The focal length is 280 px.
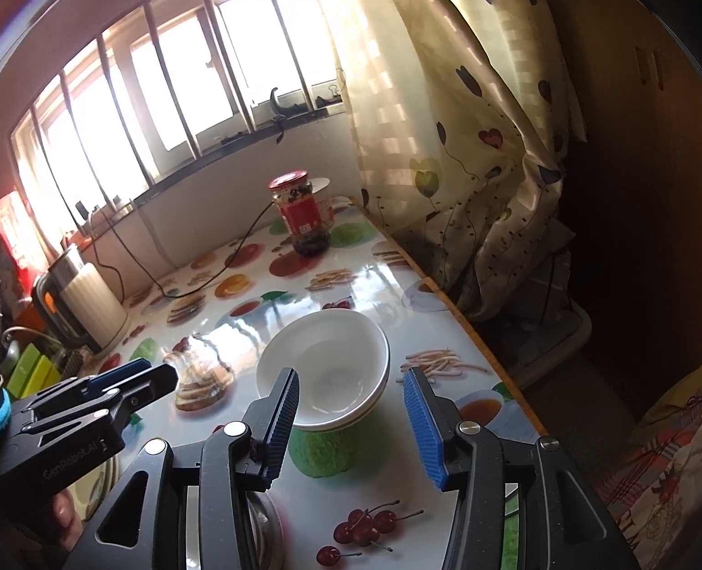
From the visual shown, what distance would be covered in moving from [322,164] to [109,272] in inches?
25.06

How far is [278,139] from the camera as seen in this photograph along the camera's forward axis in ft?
1.708

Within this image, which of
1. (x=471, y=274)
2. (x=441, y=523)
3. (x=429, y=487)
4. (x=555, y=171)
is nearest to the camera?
(x=441, y=523)

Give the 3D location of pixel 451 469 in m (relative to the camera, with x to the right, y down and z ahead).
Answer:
(0.028, 0.051, 0.062)

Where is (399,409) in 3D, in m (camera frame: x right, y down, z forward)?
(0.041, 0.105, 0.217)

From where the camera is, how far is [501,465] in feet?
0.178

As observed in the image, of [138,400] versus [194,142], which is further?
[194,142]

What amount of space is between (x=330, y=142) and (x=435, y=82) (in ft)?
0.893

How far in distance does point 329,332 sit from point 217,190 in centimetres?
50.7

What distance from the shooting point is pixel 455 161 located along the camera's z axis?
450 mm

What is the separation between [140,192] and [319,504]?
719 mm

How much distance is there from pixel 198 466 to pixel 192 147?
0.656 metres

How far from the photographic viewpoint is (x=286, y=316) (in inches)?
13.98

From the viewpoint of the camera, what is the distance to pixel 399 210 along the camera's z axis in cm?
52.9

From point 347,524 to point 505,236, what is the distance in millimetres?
469

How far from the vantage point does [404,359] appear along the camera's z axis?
25.6 centimetres

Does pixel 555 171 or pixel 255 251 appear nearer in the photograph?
pixel 555 171

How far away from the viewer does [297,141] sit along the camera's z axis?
55.8 centimetres

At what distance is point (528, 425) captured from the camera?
0.550 feet

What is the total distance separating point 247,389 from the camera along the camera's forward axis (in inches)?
10.84

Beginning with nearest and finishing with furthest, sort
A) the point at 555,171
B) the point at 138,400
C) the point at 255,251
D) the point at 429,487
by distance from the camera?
the point at 138,400
the point at 429,487
the point at 555,171
the point at 255,251

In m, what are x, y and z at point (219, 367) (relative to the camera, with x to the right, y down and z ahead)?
(-0.165, 0.102, 0.311)

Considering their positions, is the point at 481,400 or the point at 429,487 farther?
the point at 481,400
